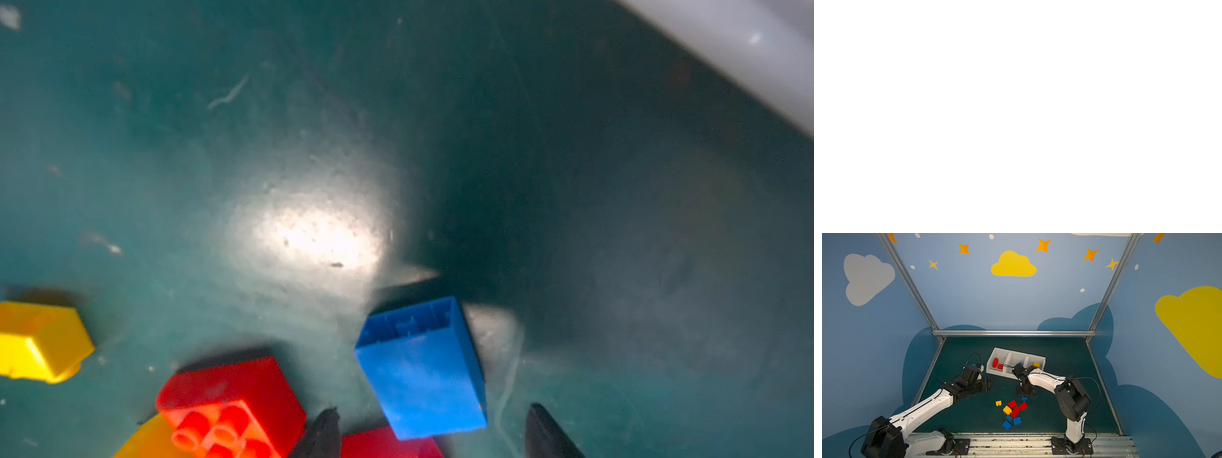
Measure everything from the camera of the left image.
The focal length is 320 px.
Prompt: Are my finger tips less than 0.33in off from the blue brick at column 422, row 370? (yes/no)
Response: no

